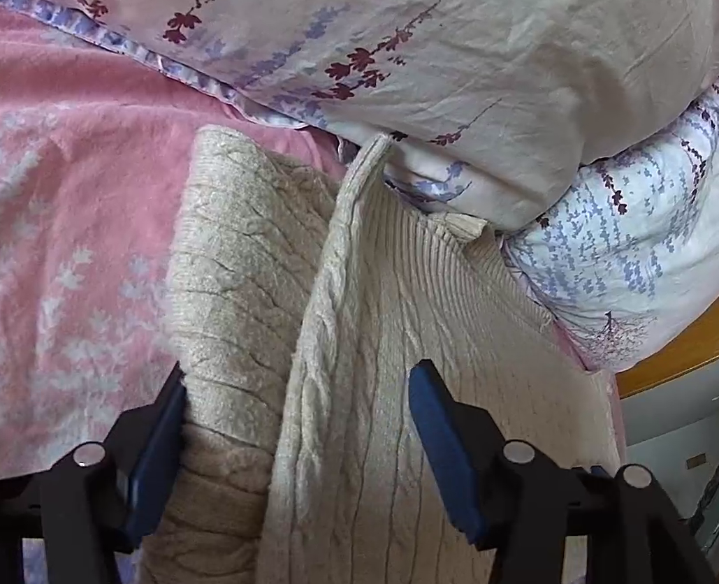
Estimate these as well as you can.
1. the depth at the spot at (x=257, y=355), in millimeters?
112 millimeters
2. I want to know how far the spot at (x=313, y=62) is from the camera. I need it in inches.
5.4 inches
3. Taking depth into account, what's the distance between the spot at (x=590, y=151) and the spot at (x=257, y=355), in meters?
0.251 meters
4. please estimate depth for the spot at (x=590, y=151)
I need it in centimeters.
24.7 centimeters
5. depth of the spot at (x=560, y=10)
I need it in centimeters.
12.0 centimeters
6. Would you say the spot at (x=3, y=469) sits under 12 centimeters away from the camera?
yes
